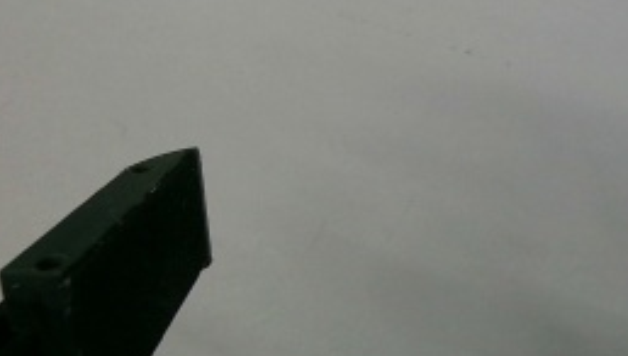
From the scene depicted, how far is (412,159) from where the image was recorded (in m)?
0.156

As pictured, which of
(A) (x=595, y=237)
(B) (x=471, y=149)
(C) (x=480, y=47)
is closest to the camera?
(A) (x=595, y=237)

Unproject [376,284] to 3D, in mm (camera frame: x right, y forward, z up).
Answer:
(16, 137, -27)

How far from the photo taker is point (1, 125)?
0.194 metres

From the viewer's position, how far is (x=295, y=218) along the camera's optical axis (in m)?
0.153

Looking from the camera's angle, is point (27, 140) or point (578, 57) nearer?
point (578, 57)

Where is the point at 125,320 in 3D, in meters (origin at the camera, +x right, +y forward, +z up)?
(-0.024, 0.075, -0.018)

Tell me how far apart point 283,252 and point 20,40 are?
148mm

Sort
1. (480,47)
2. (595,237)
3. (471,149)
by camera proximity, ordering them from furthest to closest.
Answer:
(480,47) > (471,149) > (595,237)

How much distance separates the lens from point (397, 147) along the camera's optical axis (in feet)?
0.524

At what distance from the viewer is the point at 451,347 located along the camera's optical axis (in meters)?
0.125

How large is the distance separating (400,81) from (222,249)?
7.7 cm

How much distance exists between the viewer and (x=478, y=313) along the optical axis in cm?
12.8

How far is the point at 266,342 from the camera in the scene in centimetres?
13.5

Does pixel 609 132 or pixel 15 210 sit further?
pixel 15 210

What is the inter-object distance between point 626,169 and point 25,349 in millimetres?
144

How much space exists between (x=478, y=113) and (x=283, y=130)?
0.203 feet

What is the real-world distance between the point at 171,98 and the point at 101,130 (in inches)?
0.95

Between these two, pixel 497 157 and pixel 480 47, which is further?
pixel 480 47

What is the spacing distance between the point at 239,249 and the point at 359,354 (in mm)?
44

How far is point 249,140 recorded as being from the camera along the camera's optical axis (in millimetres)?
171

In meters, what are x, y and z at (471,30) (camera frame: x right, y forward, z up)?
(0.057, 0.182, 0.053)

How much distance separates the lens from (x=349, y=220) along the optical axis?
149mm
